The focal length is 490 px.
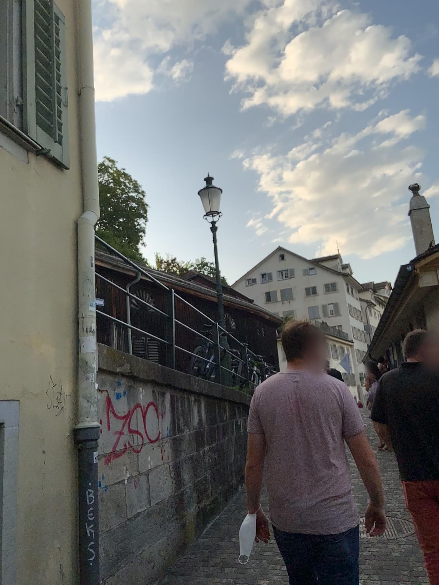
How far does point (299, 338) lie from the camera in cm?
242

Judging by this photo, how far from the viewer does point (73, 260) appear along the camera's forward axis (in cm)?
315

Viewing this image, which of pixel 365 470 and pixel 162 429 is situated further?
pixel 162 429

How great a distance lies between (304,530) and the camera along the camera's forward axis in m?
2.10

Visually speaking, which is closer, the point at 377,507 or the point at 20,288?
the point at 377,507

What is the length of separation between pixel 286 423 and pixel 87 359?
1439mm

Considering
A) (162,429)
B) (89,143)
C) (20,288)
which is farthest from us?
(162,429)

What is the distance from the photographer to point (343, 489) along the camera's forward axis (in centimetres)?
214

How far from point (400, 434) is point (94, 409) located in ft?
6.20

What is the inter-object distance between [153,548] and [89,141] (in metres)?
3.21

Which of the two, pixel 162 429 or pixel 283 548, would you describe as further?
pixel 162 429

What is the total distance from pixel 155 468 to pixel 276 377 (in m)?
2.31

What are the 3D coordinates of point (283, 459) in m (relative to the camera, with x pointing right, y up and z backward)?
(0.28, -0.75, -2.19)

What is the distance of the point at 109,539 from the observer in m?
3.23

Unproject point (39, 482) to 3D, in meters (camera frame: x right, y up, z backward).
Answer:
(-0.96, -1.01, -2.59)

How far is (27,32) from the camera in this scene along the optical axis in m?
2.98

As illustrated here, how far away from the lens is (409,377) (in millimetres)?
2971

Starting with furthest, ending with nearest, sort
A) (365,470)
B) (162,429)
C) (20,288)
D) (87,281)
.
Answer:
(162,429) → (87,281) → (20,288) → (365,470)

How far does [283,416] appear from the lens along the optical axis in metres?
2.24

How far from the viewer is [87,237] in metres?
3.25

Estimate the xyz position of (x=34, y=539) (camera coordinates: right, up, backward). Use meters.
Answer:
(-0.95, -1.27, -2.50)

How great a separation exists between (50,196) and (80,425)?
1.42m

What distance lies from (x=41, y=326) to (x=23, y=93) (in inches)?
53.5
